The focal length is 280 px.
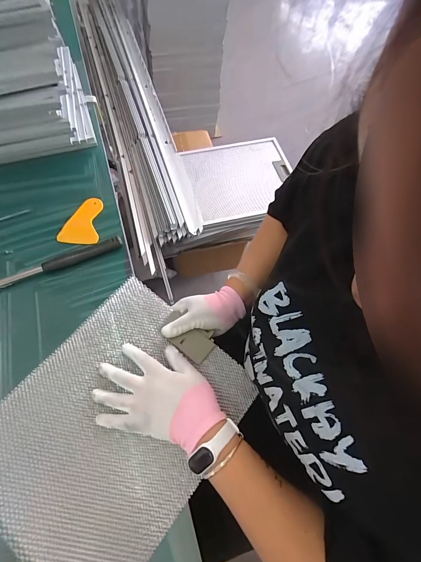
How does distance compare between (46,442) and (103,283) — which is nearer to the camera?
(46,442)

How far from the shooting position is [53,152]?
0.570 m

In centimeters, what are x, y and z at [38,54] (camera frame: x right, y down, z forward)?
(-26.9, -35.2, 43.5)

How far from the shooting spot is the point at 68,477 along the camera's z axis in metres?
0.357

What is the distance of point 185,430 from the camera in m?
0.342

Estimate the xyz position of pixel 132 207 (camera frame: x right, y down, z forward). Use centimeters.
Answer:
(-21.5, -20.2, 76.9)

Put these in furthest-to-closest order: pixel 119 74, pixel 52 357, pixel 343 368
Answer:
pixel 119 74, pixel 52 357, pixel 343 368

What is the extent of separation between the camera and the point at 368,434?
231 millimetres

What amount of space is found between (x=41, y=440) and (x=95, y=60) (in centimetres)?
118.2

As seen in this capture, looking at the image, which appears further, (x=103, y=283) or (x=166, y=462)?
(x=103, y=283)

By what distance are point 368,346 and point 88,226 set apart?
48.1 centimetres

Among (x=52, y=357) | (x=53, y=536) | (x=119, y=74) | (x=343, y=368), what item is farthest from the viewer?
(x=119, y=74)

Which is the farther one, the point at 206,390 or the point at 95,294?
the point at 95,294

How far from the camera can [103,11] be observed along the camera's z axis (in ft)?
3.530

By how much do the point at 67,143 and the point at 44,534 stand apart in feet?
2.035

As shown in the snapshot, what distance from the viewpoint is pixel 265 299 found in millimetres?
332

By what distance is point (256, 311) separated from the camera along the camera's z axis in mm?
347

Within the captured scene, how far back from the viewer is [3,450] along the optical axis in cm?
35.8

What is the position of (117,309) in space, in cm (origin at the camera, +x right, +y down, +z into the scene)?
(-15.2, 4.6, 45.3)

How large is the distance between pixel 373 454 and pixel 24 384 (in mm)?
430

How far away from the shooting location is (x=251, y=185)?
1.008 metres

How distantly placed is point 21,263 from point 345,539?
0.937 meters

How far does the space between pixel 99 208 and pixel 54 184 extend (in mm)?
175
